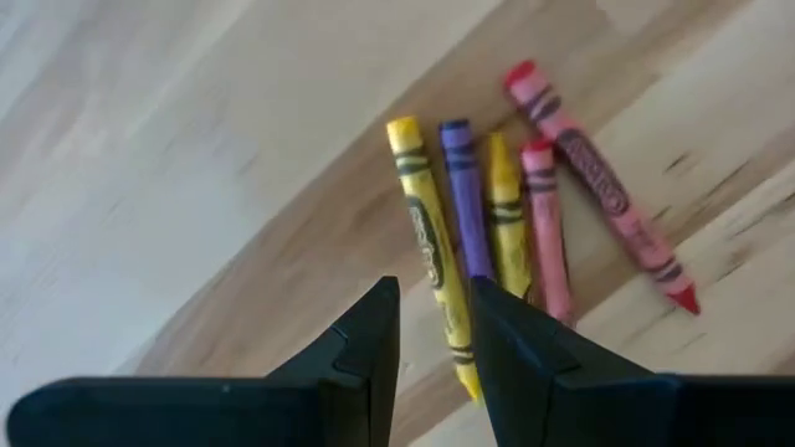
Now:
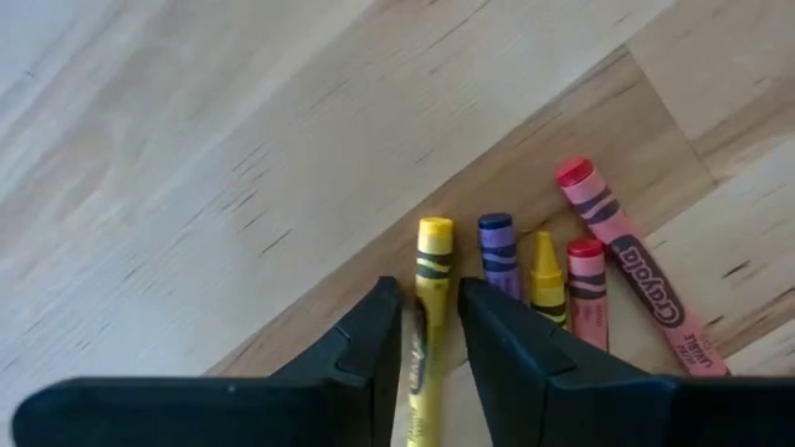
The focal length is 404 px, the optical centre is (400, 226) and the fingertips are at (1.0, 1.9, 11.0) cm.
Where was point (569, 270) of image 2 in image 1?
[522, 167]
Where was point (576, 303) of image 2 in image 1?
[531, 198]
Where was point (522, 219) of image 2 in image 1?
[478, 122]
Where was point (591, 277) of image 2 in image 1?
[542, 171]
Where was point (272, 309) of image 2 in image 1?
[252, 227]
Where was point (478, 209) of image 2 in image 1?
[438, 112]
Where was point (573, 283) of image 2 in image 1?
[526, 180]
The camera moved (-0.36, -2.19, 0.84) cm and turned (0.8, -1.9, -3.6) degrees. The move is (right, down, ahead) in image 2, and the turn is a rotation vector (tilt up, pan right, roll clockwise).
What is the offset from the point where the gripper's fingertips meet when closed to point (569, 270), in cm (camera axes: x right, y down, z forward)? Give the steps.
Same point in image 1: (522, 167)
Lens distortion: small
With the camera's turn undone = (522, 167) rotated by (-0.8, 1.9, 3.6) degrees = (540, 180)
Disparity in y = 180 - 270 = -90 px
Pixels from centre = 180 - 226 = -46 px
Depth = (focal length × move down - pixels from centre × move ahead) / disparity = (404 × (-2.19) - (-46) × 0.84) / (-90) = (-884.76 - (-38.64)) / (-90) = -846.12 / (-90) = 9.4 cm
Right of the camera = (x - centre x) × depth / focal length = (569 - 400) × 9.4 / 404 = 3.9 cm
Down from the camera = (y - centre y) × depth / focal length = (270 - 226) × 9.4 / 404 = 1.0 cm
Offset = (right, down, depth) - fingertips = (3.9, 1.0, 9.4) - (1.0, 1.9, 11.0) = (2.9, -0.9, -1.6) cm
Between the fingers? maybe
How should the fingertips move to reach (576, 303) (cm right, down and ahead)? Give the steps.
Same point in image 1: (531, 198)
Lens distortion: small
With the camera's turn undone = (531, 198) rotated by (-0.8, 1.9, 3.6) degrees = (547, 212)
Disparity in y = 212 - 303 = -91 px
Pixels from centre = 212 - 226 = -14 px
Depth = (focal length × move down - pixels from centre × move ahead) / disparity = (404 × (-2.19) - (-14) × 0.84) / (-91) = (-884.76 - (-11.76)) / (-91) = -873 / (-91) = 9.6 cm
Right of the camera = (x - centre x) × depth / focal length = (576 - 400) × 9.6 / 404 = 4.2 cm
Down from the camera = (y - centre y) × depth / focal length = (303 - 226) × 9.6 / 404 = 1.8 cm
Offset = (right, down, depth) - fingertips = (4.2, 1.8, 9.6) - (1.0, 1.9, 11.0) = (3.2, -0.1, -1.4) cm
Between the fingers? maybe
